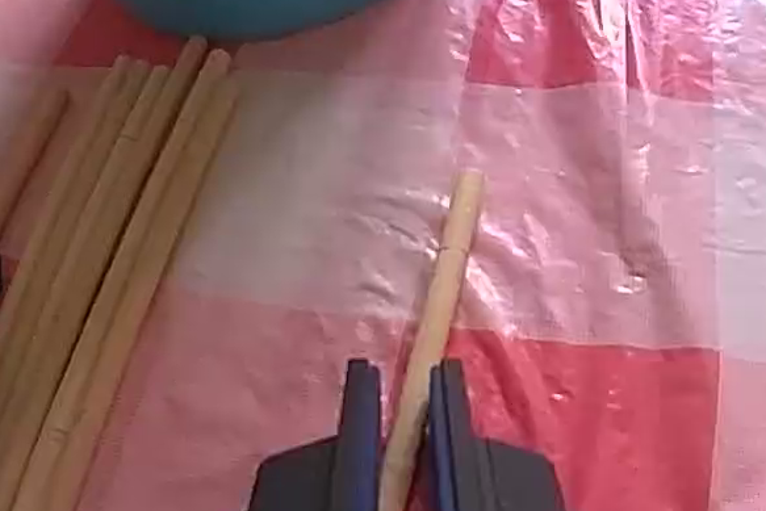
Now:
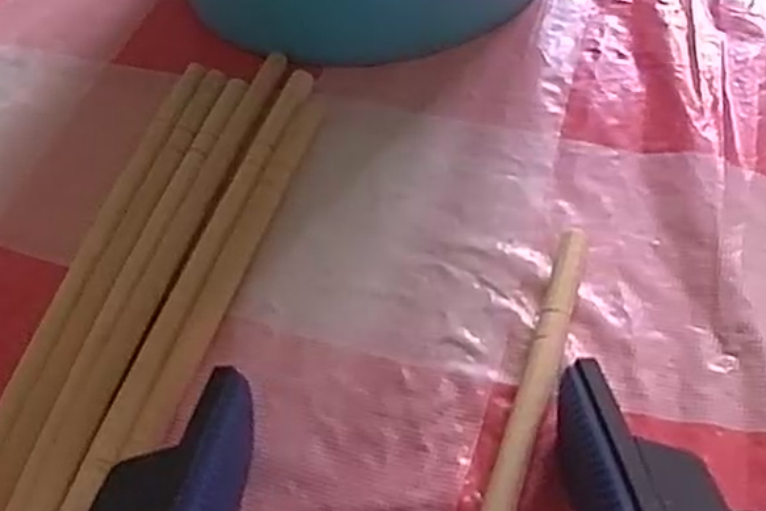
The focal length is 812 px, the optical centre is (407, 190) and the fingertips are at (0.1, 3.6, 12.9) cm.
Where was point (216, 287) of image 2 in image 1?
[147, 261]
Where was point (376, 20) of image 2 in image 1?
out of view
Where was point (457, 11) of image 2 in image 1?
out of view
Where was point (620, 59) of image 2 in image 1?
[523, 1]
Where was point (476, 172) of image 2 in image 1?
[384, 125]
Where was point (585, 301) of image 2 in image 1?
[491, 237]
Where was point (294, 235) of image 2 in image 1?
[219, 205]
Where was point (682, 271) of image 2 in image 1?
[588, 198]
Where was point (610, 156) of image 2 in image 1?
[514, 95]
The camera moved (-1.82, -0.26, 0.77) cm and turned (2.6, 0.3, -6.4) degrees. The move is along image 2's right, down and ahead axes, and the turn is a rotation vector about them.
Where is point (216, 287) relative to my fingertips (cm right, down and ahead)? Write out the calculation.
Same point in image 1: (147, 261)
Lens distortion: too large to triangulate
Estimated depth ~ 14.8 cm
Right of the camera = (x - centre x) * depth / focal length = (216 - 407) * 14.8 / 812 = -3.5 cm
Down from the camera = (y - centre y) * depth / focal length = (287 - 190) * 14.8 / 812 = 1.8 cm
Offset = (right, down, depth) - fingertips = (-3.5, 1.8, 14.8) - (0.1, 3.6, 12.9) = (-3.6, -1.8, 1.9) cm
If I closed now, would that point be between the fingertips? no
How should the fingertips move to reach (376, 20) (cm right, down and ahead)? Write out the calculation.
Same point in image 1: out of view, so can't triangulate
Estimated depth ~ 17.4 cm
Right of the camera = (x - centre x) * depth / focal length = (376 - 407) * 17.4 / 812 = -0.7 cm
Down from the camera = (y - centre y) * depth / focal length = (20 - 190) * 17.4 / 812 = -3.6 cm
Offset = (right, down, depth) - fingertips = (-0.7, -3.6, 17.4) - (0.1, 3.6, 12.9) = (-0.8, -7.2, 4.5) cm
If I closed now, would that point be between the fingertips? no
